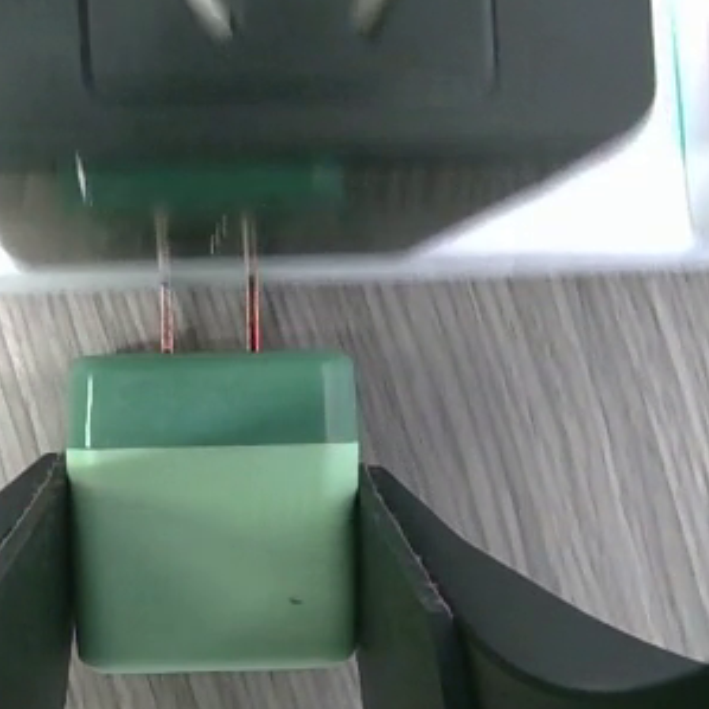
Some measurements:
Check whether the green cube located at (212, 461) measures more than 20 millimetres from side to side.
yes
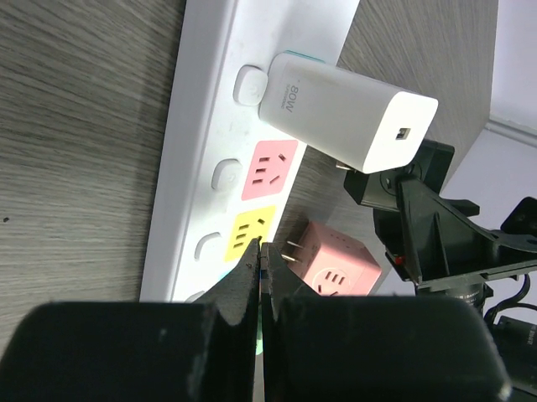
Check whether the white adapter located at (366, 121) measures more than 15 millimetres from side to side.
yes
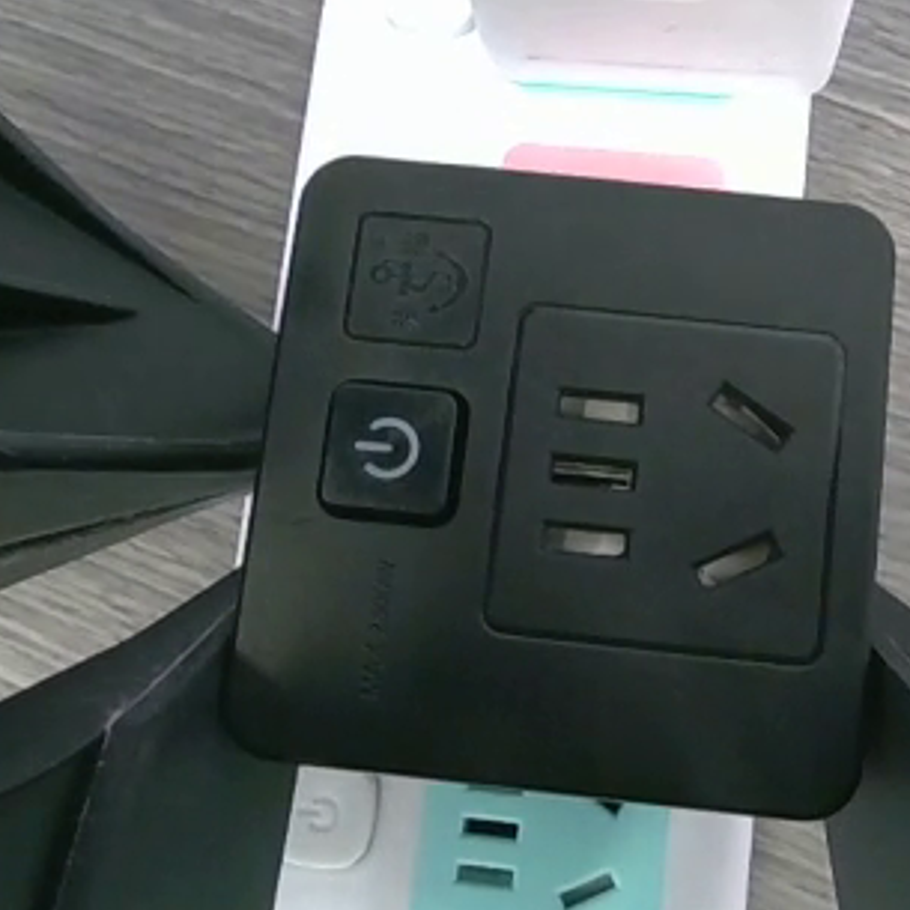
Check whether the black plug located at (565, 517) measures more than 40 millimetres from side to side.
yes
